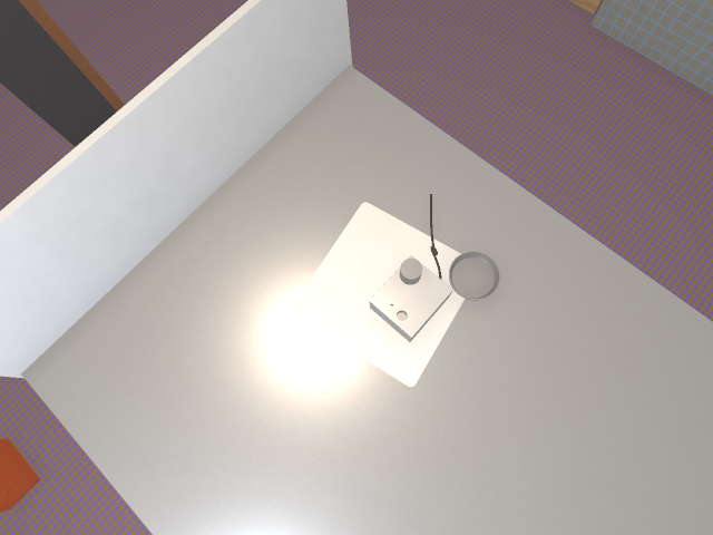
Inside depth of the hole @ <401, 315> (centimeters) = 2.2
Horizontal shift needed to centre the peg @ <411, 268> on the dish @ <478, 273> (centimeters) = 15.4
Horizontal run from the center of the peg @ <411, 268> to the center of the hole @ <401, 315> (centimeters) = 9.6
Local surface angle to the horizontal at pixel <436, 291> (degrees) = 0
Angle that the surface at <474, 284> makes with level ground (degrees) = 0
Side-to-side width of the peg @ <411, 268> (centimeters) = 4.8
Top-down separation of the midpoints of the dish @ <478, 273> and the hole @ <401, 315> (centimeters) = 20.3
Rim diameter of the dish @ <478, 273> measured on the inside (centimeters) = 11.4
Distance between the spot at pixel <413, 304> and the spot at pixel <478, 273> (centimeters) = 19.8
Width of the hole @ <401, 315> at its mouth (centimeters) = 2.3
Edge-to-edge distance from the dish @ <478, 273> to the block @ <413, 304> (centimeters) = 1.5
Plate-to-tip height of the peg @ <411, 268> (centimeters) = 4.7
